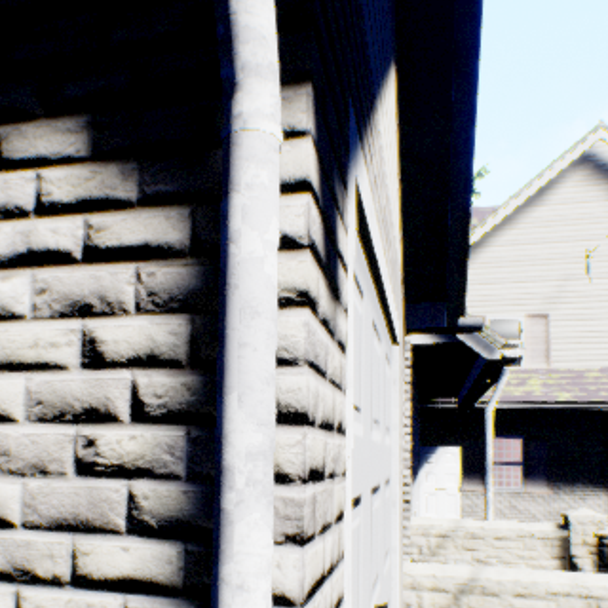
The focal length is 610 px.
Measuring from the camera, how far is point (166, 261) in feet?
4.31

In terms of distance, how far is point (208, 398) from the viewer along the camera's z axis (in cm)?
122

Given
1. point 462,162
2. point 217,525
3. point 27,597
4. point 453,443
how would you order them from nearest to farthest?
point 217,525 < point 27,597 < point 462,162 < point 453,443

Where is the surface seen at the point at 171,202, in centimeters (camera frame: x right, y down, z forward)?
(-29, -21, 134)

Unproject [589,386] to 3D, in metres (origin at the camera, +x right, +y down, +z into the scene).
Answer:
(7.63, 2.34, 16.71)

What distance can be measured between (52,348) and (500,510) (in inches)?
701

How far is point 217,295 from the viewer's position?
1272 mm

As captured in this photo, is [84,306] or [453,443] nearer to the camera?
[84,306]

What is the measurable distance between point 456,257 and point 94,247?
16.0ft

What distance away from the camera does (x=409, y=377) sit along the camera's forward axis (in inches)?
337

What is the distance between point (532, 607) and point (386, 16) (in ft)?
16.1

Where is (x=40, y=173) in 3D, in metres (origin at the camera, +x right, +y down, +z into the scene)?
(-0.61, -0.29, 1.43)

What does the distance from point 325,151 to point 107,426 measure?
2.65 feet

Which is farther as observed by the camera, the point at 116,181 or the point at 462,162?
the point at 462,162

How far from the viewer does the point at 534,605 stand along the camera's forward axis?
533 centimetres

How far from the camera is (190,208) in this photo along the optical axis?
1.33 metres

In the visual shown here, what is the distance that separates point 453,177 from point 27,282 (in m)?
4.55

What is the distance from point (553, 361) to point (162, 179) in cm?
1809

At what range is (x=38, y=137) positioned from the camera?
1.45m

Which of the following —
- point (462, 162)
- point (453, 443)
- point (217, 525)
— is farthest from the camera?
point (453, 443)

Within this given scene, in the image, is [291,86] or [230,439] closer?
[230,439]

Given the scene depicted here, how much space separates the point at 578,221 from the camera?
61.1 feet

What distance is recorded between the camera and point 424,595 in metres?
5.51
